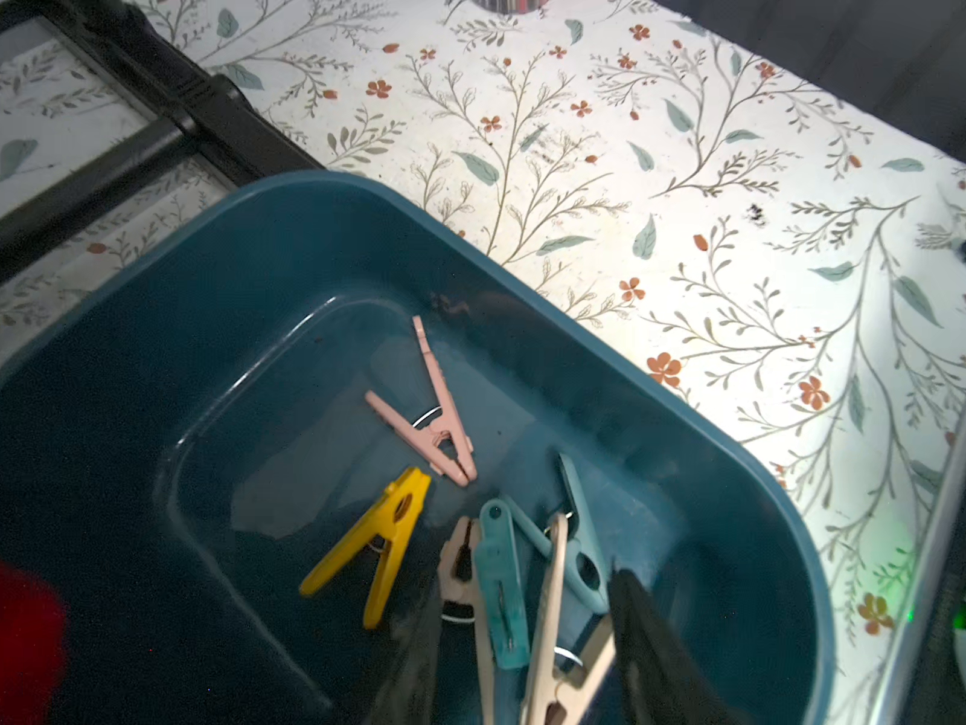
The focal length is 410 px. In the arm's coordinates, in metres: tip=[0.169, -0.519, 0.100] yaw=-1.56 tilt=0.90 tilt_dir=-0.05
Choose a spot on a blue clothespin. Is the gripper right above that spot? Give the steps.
Blue clothespin: at (495, 554)
Going straight down, the gripper lands at: (514, 580)
Error right in the image ≈ -0.007 m
Error up in the image ≈ 0.008 m
Image right, in the arm's axes = (cos(yaw), sin(yaw)) = (cos(-1.56), sin(-1.56)) = (0.011, -1.000)
Image up, in the arm's axes = (-sin(yaw), cos(yaw)) = (1.000, 0.011)
Move = error right × image right + error up × image up = -0.007 × (0.011, -1.000) + 0.008 × (1.000, 0.011) = (0.008, 0.007) m
Goal = tip + move = (0.169, -0.519) + (0.008, 0.007) = (0.177, -0.512) m
Length of the move = √(0.008² + 0.007²) = 0.011 m
Lined up (within 0.02 m)? 0.011 < 0.02, so yes
